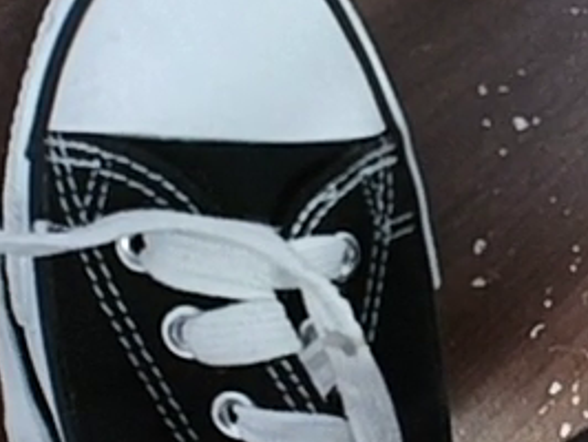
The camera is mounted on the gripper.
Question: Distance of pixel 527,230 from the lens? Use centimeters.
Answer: It's roughly 20.5 cm from the lens.

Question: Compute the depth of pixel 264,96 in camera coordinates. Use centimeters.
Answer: Roughly 14.0 cm from the viewpoint.

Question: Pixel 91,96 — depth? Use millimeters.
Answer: 130 mm from the camera.

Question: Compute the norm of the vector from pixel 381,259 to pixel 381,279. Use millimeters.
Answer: My estimate is 4 mm.

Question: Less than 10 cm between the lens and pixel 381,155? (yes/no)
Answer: no

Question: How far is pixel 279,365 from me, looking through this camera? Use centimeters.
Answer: It's about 12.7 cm away.

